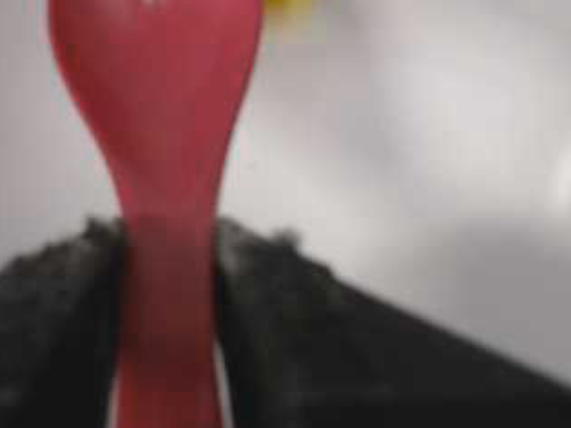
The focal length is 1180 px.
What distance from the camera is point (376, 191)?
23.2cm

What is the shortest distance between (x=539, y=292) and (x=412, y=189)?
0.036 meters

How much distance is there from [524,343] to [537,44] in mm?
52

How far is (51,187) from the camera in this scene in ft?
0.762

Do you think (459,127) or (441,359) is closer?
(441,359)

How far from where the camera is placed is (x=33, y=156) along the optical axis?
231 millimetres

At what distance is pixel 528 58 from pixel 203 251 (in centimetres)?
8.1

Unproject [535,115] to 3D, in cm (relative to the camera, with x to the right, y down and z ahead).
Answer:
(4.4, -1.7, 21.1)

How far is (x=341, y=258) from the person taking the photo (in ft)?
0.769

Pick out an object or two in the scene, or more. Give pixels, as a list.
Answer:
- pink-red spoon [156, 62]

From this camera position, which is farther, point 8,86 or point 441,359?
point 8,86

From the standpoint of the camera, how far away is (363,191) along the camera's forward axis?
0.765 ft

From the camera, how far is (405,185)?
9.06 inches

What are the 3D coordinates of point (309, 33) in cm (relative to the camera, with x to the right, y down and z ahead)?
(0.5, -3.6, 23.3)

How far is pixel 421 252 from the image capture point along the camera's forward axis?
22.7cm

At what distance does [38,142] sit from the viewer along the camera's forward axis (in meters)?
0.231

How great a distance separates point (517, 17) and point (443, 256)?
0.046 m
